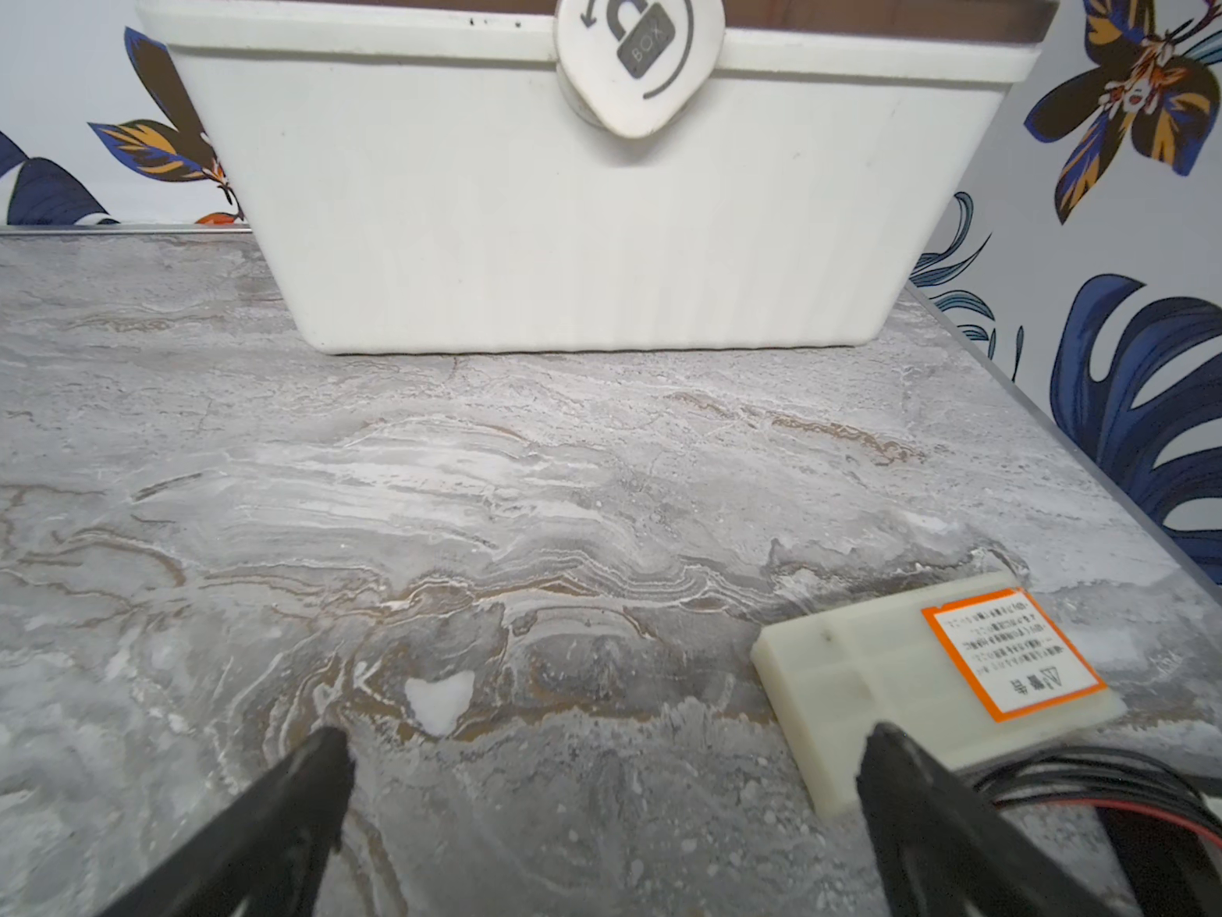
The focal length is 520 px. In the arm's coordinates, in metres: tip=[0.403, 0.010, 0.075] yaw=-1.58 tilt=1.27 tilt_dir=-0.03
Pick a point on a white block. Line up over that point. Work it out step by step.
White block: at (896, 673)
Going straight down, the gripper lands at: (596, 851)
Gap right in the picture: about 0.091 m
Gap up in the picture: about 0.042 m
Picture right, in the arm's axes = (cos(yaw), sin(yaw)) = (cos(-1.58), sin(-1.58)) = (-0.009, -1.000)
Picture up, in the arm's axes = (-sin(yaw), cos(yaw)) = (1.000, -0.009)
Move = gap right * picture right + gap up * picture up = 0.091 * (-0.009, -1.000) + 0.042 * (1.000, -0.009) = (0.041, -0.091) m
Target = tip + move = (0.403, 0.010) + (0.041, -0.091) = (0.444, -0.081) m
Distance to move = sqrt(0.041^2 + (-0.091)^2) = 0.100 m
Lined up before moving (within 0.02 m)? 0.100 >= 0.02, so no
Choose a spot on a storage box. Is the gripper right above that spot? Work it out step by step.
Storage box: at (573, 204)
Going straight down, the gripper lands at: (596, 851)
Gap right in the picture: about -0.020 m
Gap up in the picture: about 0.194 m
Picture right, in the arm's axes = (cos(yaw), sin(yaw)) = (cos(-1.58), sin(-1.58)) = (-0.009, -1.000)
Picture up, in the arm's axes = (-sin(yaw), cos(yaw)) = (1.000, -0.009)
Move = gap right * picture right + gap up * picture up = -0.020 * (-0.009, -1.000) + 0.194 * (1.000, -0.009) = (0.194, 0.018) m
Target = tip + move = (0.403, 0.010) + (0.194, 0.018) = (0.597, 0.028) m
Distance to move = sqrt(0.194^2 + 0.018^2) = 0.195 m
Lined up (within 0.02 m)? 0.195 >= 0.02, so no
